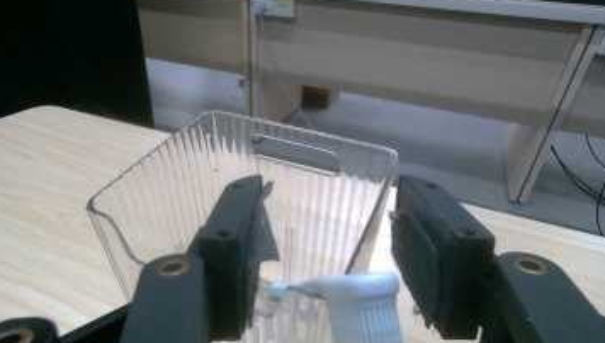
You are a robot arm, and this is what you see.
- depth from camera for pixel <102, 191>
[millimeters]
- Approximately 153 mm
- Give me the depth of the bin at pixel <150, 206>. [millimeters]
If something is missing from the image, reply 'missing'.
- Approximately 184 mm
- Pixel <118, 323> and the white toothbrush at pixel <359, 309>: distance (millimeters)? If something is missing from the image, reply 'missing'.
- Approximately 42 mm
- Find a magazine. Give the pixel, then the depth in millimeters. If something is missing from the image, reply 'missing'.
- missing
- What's the range from the camera to pixel <597, 245> (millimeters)?
- Approximately 306 mm
